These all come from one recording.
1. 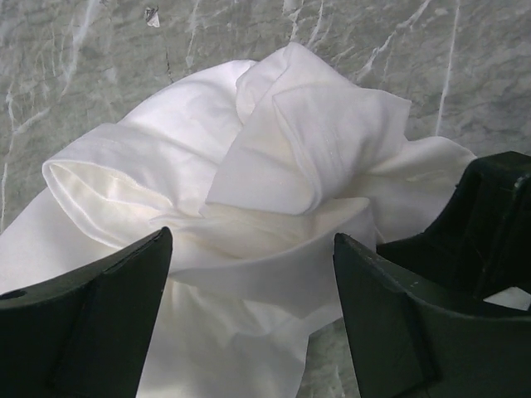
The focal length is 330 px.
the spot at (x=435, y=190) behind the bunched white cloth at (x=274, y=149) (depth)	27 millimetres
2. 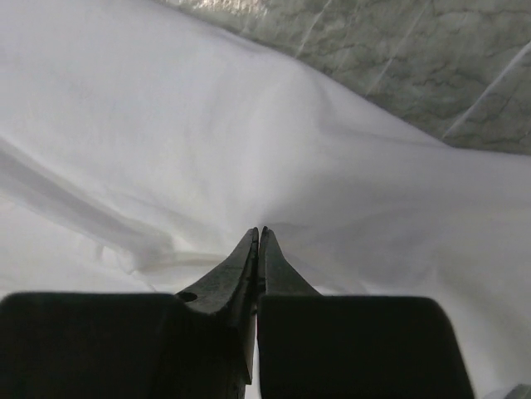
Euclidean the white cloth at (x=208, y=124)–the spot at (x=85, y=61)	60 millimetres
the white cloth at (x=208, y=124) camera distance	148 millimetres
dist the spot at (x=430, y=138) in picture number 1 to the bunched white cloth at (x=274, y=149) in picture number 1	94 millimetres
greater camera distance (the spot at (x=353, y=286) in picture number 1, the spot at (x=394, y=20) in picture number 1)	The spot at (x=394, y=20) in picture number 1
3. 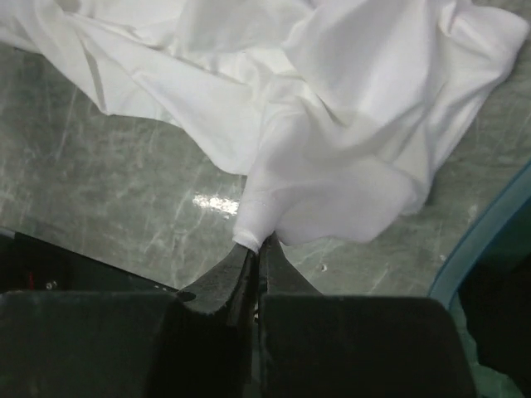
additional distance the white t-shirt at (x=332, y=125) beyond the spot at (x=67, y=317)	223 millimetres
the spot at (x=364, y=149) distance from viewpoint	246 millimetres
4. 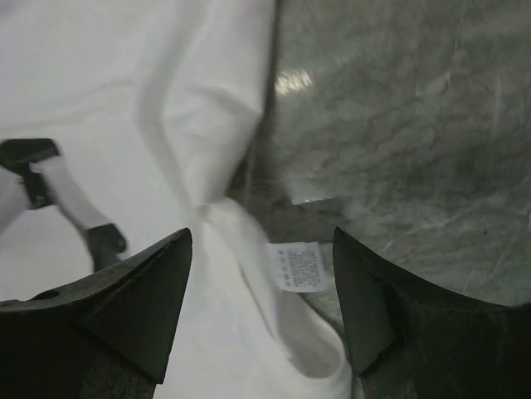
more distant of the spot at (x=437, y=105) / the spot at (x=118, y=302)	The spot at (x=437, y=105)
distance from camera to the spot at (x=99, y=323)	71 millimetres
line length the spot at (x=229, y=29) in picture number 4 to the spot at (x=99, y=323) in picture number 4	166 millimetres
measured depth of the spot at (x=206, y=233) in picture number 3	350 millimetres
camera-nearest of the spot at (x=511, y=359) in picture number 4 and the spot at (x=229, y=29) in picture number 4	The spot at (x=511, y=359) in picture number 4
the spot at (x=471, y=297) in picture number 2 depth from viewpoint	162 millimetres
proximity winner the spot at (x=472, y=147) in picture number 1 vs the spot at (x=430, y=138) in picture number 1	The spot at (x=430, y=138) in picture number 1
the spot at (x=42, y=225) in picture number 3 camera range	454 millimetres
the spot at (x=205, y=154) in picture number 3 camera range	341 millimetres
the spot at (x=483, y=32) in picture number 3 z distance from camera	222 millimetres
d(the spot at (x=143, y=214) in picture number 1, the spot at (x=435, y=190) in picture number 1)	168 millimetres
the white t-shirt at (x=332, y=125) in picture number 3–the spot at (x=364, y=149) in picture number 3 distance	31 millimetres
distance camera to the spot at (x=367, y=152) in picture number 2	141 millimetres
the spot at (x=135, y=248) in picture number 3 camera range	392 millimetres
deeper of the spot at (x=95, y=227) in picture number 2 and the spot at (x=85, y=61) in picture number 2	The spot at (x=95, y=227) in picture number 2
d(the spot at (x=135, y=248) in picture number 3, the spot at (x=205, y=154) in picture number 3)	152 millimetres
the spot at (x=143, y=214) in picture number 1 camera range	172 millimetres
